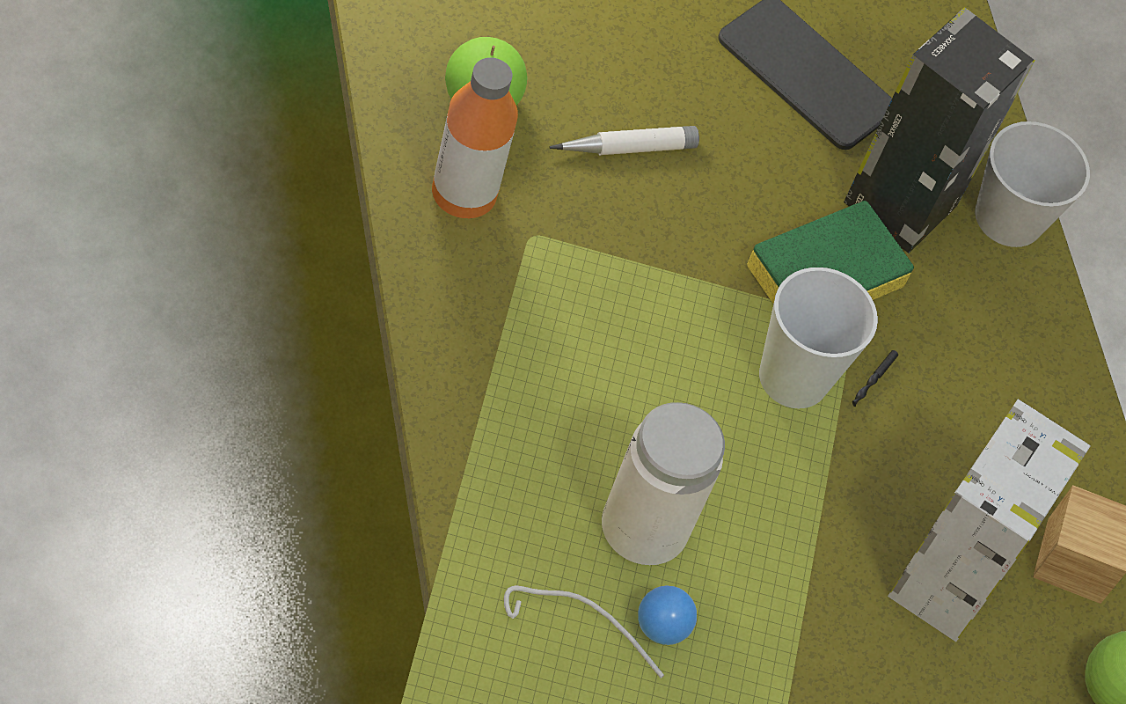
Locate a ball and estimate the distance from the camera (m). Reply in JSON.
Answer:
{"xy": [667, 615], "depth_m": 1.751}

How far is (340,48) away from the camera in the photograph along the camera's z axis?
2025mm

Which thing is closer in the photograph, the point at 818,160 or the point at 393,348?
the point at 393,348

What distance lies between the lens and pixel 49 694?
2.373 meters

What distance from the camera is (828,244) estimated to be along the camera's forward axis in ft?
6.444

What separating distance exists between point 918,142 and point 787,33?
0.758 ft

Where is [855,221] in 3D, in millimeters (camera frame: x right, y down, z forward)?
(237, -106, 1981)

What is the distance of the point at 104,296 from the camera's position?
261.9 centimetres

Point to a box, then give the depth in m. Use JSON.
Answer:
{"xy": [939, 127], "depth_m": 1.891}

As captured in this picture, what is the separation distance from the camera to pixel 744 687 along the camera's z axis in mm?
1776

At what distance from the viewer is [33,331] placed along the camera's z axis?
258.1 centimetres

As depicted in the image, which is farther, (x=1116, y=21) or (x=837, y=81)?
(x=1116, y=21)

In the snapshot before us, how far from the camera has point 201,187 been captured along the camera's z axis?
2713 millimetres

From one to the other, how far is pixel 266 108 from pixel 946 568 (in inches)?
49.87

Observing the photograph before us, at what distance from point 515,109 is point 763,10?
1.094 ft

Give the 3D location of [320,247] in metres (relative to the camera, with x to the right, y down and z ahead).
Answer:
(-0.268, -0.115, 2.699)

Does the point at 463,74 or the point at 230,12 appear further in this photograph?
the point at 230,12

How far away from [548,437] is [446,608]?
0.167 meters

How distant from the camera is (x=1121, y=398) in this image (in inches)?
109.41
